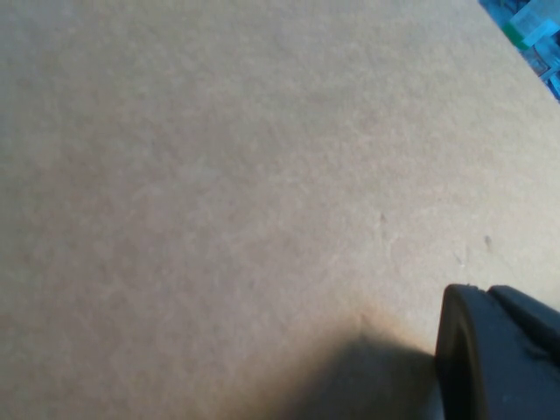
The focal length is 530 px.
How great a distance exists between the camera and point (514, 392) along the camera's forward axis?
0.076 metres

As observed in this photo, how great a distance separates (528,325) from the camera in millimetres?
97

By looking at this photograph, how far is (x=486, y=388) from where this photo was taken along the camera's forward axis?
7.7 centimetres

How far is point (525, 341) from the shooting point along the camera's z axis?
0.092 m

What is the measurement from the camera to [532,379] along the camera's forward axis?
80 mm

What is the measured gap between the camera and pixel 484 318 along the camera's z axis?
0.327 ft

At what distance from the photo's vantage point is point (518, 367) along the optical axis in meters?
0.083

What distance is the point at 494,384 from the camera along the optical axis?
7.8 cm
